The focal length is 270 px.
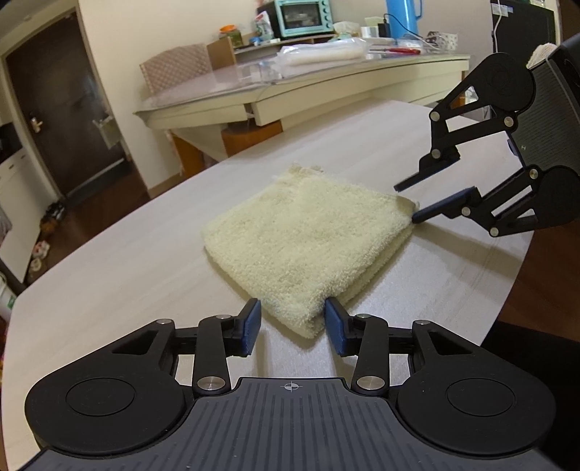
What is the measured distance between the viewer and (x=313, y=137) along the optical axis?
1.282 ft

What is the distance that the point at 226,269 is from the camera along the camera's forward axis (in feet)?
0.686

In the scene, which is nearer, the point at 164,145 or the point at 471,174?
the point at 471,174

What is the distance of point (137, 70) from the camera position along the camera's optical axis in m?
1.236

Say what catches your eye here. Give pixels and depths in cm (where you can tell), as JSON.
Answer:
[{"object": "door", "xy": [54, 108]}, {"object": "table", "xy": [108, 275], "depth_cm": 24.3}, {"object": "sideboard", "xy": [326, 94], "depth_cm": 43.2}]

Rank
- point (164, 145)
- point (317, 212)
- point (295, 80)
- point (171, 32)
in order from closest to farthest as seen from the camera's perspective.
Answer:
point (317, 212) → point (295, 80) → point (171, 32) → point (164, 145)

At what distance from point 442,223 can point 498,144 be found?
23.5 cm

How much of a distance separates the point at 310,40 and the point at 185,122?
1.537 meters

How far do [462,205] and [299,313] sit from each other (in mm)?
140

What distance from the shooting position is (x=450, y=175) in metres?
0.257

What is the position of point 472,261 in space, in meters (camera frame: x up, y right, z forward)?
(-0.018, 0.139, 0.173)

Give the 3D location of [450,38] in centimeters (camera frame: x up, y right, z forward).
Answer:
(69.4, 55.8, 62.2)

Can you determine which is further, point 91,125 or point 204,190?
point 91,125

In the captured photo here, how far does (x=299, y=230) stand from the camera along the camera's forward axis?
8.54 inches

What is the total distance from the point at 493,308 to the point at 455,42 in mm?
997

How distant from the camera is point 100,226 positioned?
5.487 ft

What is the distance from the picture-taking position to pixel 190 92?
48.4cm

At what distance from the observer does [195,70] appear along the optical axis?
1.368 meters
